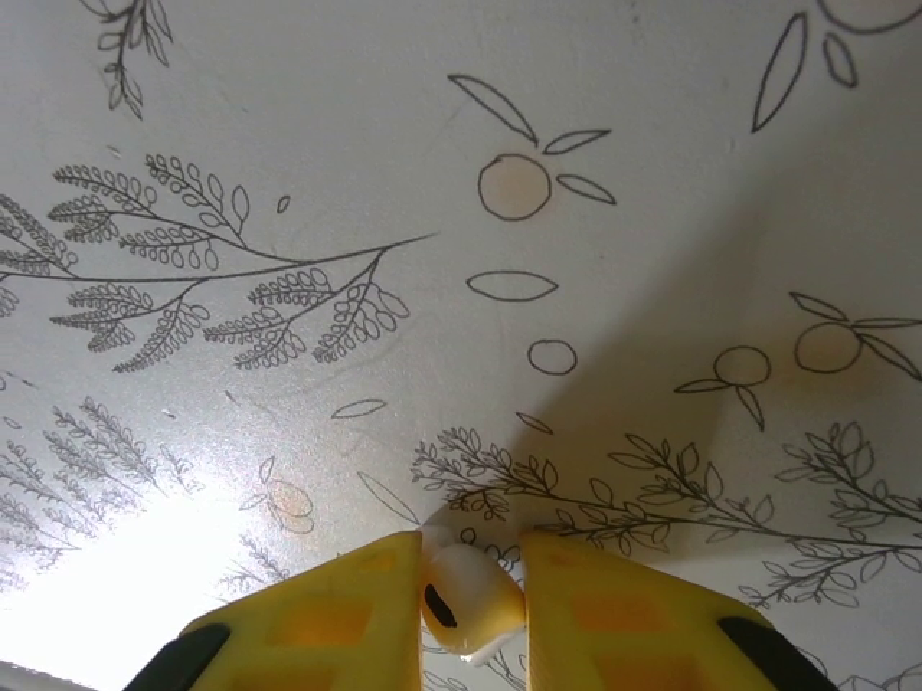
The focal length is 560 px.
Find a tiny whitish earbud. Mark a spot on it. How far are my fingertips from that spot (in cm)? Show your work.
Where the fingertips would meet: at (472, 559), depth ≈ 9.3 cm
Tiny whitish earbud: at (471, 605), depth ≈ 8.5 cm
Forward = object depth - fingertip depth = 8.5 - 9.3 = -0.8 cm
Right of the fingertips ≈ 0.0 cm
Down from the fingertips ≈ 0.4 cm
Total distance = √(forward² + right² + down²) = √((-0.8)² + 0.0² + 0.4²) = 0.9 cm
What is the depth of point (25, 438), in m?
0.123
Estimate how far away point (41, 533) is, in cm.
14.3
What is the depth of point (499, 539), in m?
0.094
